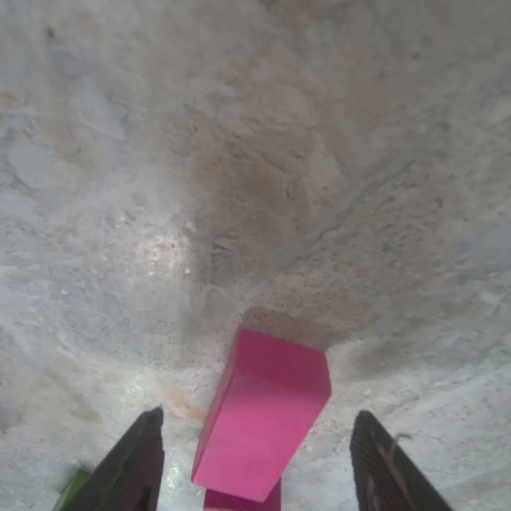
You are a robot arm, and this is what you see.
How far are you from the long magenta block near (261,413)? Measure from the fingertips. 0.2 centimetres
